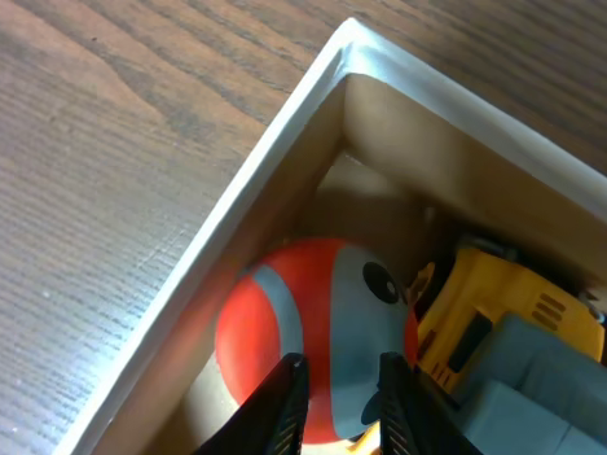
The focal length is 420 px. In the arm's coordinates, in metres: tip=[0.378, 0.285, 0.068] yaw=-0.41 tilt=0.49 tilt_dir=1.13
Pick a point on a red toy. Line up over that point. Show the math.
Red toy: pixel (315, 305)
Spot straight below the gripper: (340, 375)
Error right in the picture ≈ -0.006 m
Error up in the picture ≈ 0.017 m
Picture right, in the arm's axes = (cos(yaw), sin(yaw)) = (cos(-0.41), sin(-0.41)) = (0.917, -0.399)
Picture up, in the arm's axes = (-sin(yaw), cos(yaw)) = (0.399, 0.917)
Move = error right * picture right + error up * picture up = -0.006 * (0.917, -0.399) + 0.017 * (0.399, 0.917) = (0.001, 0.018) m
Goal = tip + move = (0.378, 0.285) + (0.001, 0.018) = (0.379, 0.303) m
Length of the move = sqrt(0.001^2 + 0.018^2) = 0.018 m
Lined up before the move (within 0.02 m)? 0.018 < 0.02, so yes
